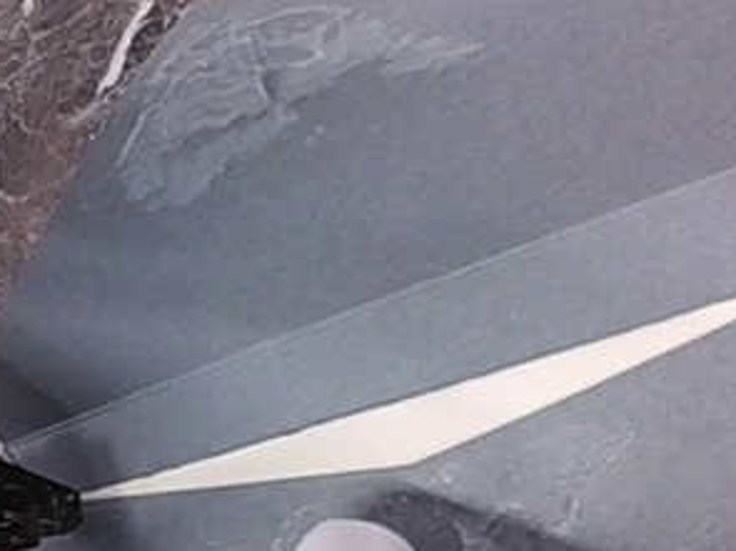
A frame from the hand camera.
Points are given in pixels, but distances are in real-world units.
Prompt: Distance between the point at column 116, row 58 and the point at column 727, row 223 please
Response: 148 millimeters

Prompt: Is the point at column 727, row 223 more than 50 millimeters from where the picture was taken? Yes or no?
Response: Yes

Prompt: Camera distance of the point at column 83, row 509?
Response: 175 millimeters

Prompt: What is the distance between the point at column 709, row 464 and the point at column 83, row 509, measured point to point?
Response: 129 millimeters

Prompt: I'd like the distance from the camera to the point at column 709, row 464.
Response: 112 millimeters

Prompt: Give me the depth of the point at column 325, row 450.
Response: 146 millimeters

